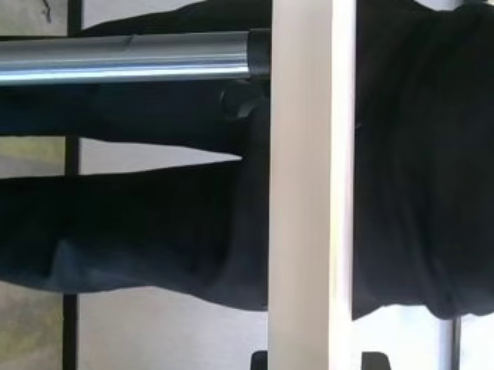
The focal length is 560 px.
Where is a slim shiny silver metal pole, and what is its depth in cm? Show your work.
Pixel: (194, 54)
Edges: (38, 40), (40, 83)
Span in pixels = sqrt((40 - 38)^2 + (83 - 40)^2) = 43 px
Actual span: about 2.6 cm
Depth = focal length * actual span / span in pixels = 560 * 2.6 / 43 = 33.9 cm
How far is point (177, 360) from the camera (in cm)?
141.7
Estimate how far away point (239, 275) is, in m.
0.680
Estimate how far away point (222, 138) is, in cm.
71.4
